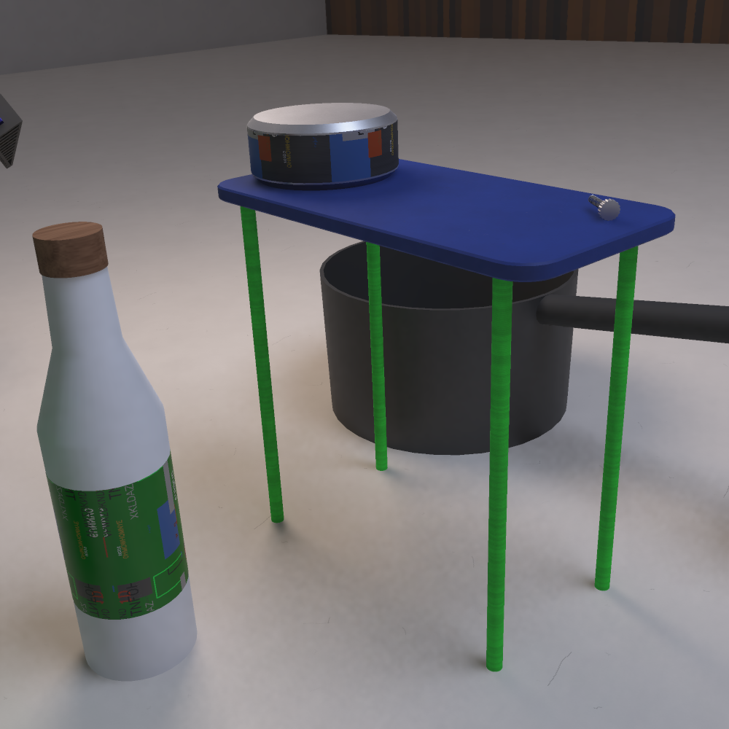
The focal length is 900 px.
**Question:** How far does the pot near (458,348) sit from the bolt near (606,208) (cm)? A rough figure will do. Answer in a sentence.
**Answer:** It comes to 23 centimetres.

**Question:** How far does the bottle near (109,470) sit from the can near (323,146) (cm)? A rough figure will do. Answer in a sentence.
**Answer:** It comes to 20 centimetres.

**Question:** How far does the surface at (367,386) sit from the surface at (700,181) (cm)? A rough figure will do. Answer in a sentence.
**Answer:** It comes to 95 centimetres.

